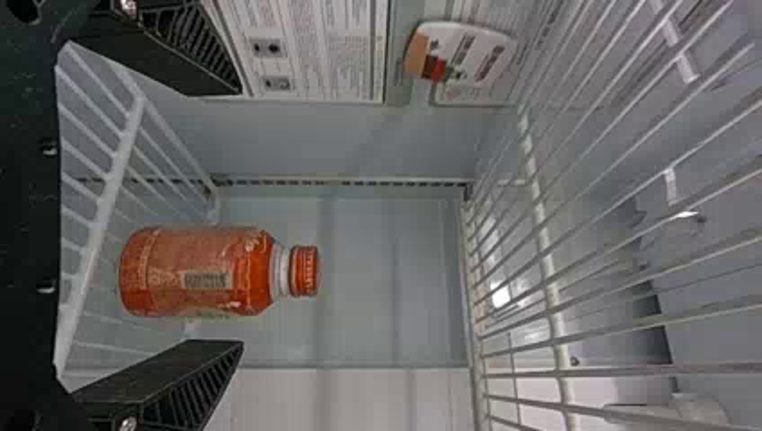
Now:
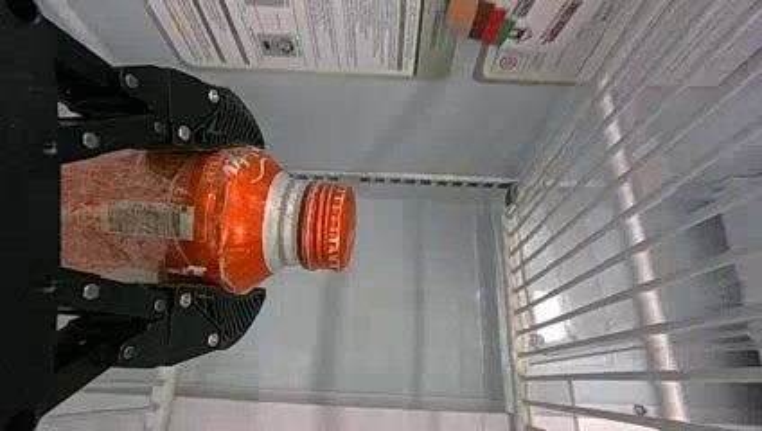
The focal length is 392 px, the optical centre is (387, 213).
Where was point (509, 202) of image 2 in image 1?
[466, 197]
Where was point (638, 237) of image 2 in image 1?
[541, 220]
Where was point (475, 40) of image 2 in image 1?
[426, 79]
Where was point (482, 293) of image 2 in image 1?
[447, 273]
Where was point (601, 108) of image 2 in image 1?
[519, 127]
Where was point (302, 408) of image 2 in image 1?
[303, 371]
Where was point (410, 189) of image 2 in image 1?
[385, 190]
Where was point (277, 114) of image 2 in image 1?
[275, 133]
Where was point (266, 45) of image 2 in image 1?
[268, 84]
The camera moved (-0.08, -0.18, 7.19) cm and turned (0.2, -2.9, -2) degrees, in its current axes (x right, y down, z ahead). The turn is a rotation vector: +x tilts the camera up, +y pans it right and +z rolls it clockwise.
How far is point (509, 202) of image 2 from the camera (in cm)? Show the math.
Same point in image 1: (466, 197)
Lens distortion: small
With the camera's turn undone = (466, 197) rotated by (-0.2, 2.9, 2) degrees = (487, 201)
Disparity in x = 487 − 509 = -22 px
Pixels from centre = 487 − 387 = 100 px
Depth = (focal length × move right − pixels from centre × move ahead) ÷ disparity = (392 × (-0.08) − 100 × 7.19) ÷ (-22) = (-31.36 − 719) ÷ (-22) = -750.36 ÷ (-22) = 34.1 cm
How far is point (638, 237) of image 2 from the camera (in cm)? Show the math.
Same point in image 1: (541, 220)
Lens distortion: small
With the camera's turn undone = (541, 220) rotated by (-0.2, 2.9, 2) degrees = (564, 227)
Disparity in x = 564 − 638 = -74 px
Pixels from centre = 564 − 387 = 177 px
Depth = (focal length × move right − pixels from centre × move ahead) ÷ disparity = (392 × (-0.08) − 177 × 7.19) ÷ (-74) = (-31.36 − 1272.63) ÷ (-74) = -1303.99 ÷ (-74) = 17.6 cm
